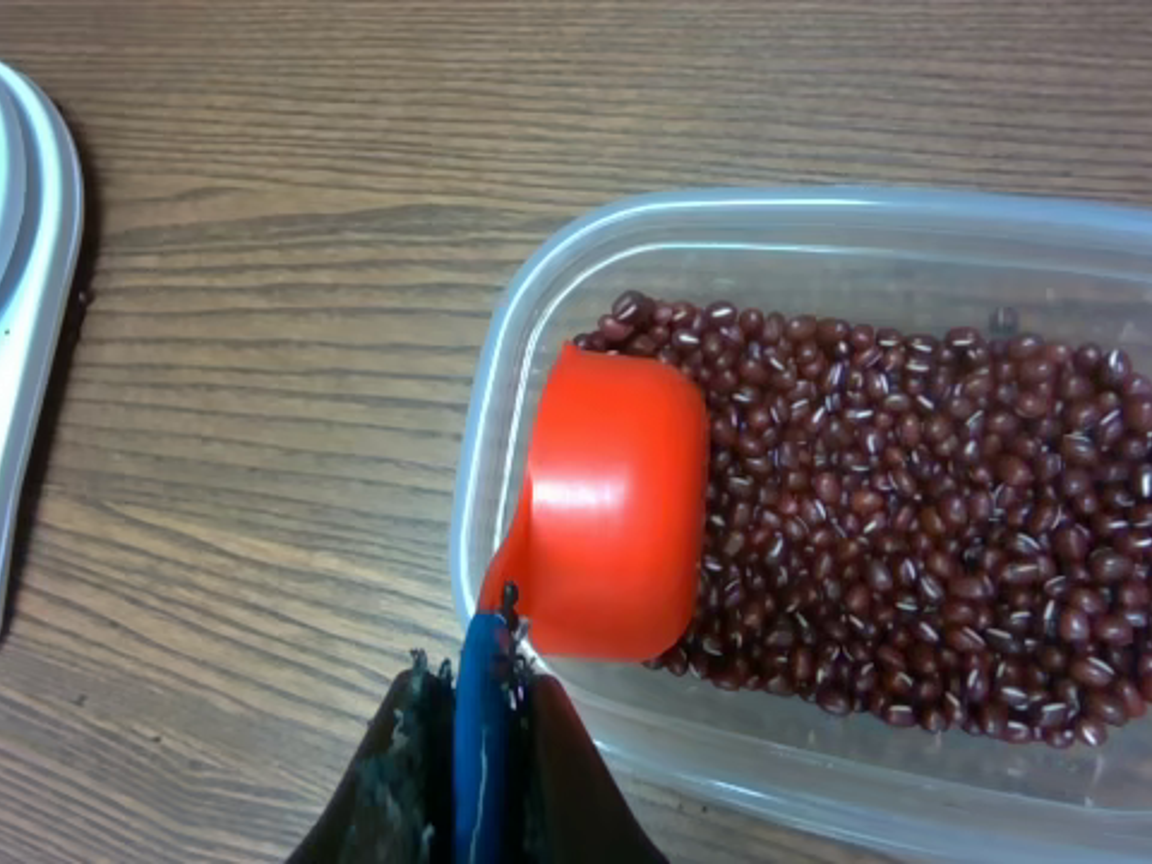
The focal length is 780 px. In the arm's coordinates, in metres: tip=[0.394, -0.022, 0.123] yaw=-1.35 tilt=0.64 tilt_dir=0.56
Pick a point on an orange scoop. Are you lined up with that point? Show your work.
Orange scoop: pixel (596, 555)
Going straight down, the gripper lands at: (501, 714)
Offset right in the picture ≈ 0.007 m
Offset up in the picture ≈ 0.020 m
Picture right, in the arm's axes = (cos(yaw), sin(yaw)) = (cos(-1.35), sin(-1.35)) = (0.219, -0.976)
Picture up, in the arm's axes = (-sin(yaw), cos(yaw)) = (0.976, 0.219)
Move = offset right × picture right + offset up × picture up = 0.007 × (0.219, -0.976) + 0.020 × (0.976, 0.219) = (0.021, -0.002) m
New position = tip + move = (0.394, -0.022) + (0.021, -0.002) = (0.415, -0.024) m
Length of the move = √(0.021² + (-0.002)²) = 0.021 m
Lined up (within 0.02 m)? 0.021 ≥ 0.02, so no
